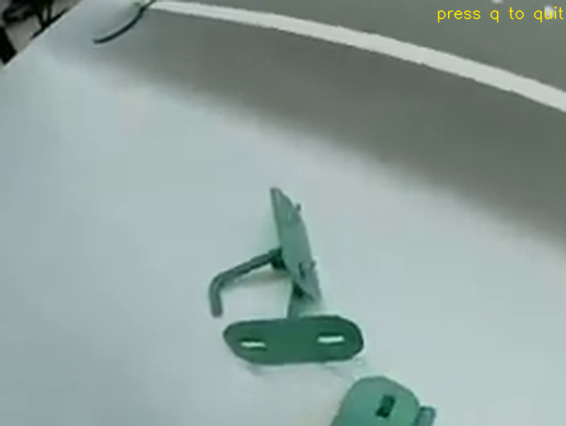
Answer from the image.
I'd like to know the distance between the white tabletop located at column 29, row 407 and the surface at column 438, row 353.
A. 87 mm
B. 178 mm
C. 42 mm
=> B.
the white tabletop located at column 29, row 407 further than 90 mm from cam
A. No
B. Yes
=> B.
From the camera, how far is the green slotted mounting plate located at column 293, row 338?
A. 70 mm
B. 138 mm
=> B.
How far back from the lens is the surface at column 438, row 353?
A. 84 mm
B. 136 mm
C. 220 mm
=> B.
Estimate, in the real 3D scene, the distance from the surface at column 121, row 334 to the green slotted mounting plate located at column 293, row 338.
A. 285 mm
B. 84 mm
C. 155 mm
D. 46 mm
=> B.
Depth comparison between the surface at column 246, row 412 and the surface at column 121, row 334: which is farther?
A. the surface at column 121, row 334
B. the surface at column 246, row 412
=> A.
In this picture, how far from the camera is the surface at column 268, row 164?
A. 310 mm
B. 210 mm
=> B.
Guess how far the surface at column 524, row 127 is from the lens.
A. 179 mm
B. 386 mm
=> A.
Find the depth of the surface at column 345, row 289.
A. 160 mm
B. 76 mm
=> A.
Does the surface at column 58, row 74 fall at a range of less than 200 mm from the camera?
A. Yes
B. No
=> B.
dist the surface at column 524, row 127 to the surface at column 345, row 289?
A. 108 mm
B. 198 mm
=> A.
